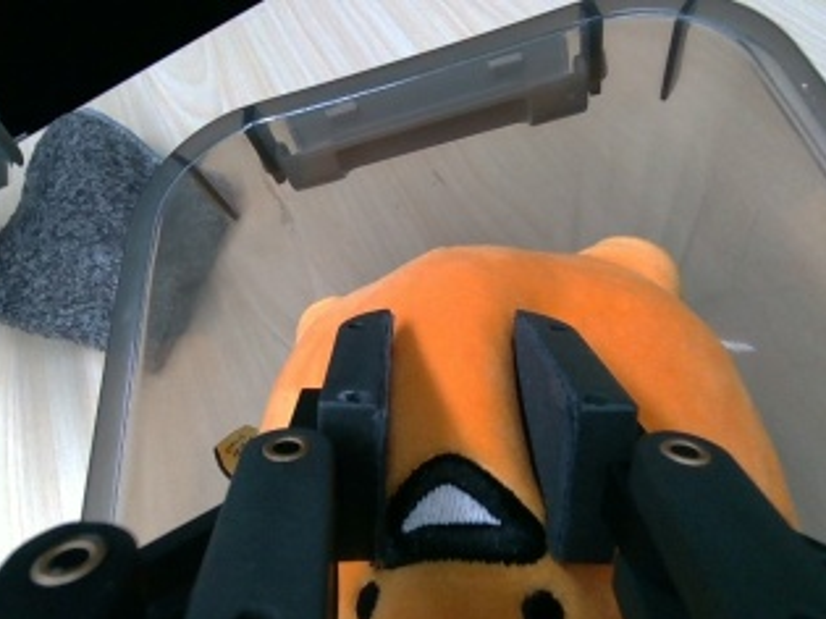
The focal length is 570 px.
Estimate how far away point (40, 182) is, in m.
0.32
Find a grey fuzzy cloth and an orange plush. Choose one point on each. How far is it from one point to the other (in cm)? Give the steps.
Grey fuzzy cloth: pixel (38, 276), depth ≈ 29.3 cm
Orange plush: pixel (462, 371), depth ≈ 9.1 cm
Offset across the image ≈ 19.7 cm
Depth offset = 29.3 − 9.1 = 20.2 cm
Total distance = √(offset across the image² + depth offset²) = √(19.7² + 20.2²) = 28.2 cm
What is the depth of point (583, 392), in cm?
7.2
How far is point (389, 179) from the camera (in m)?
0.31
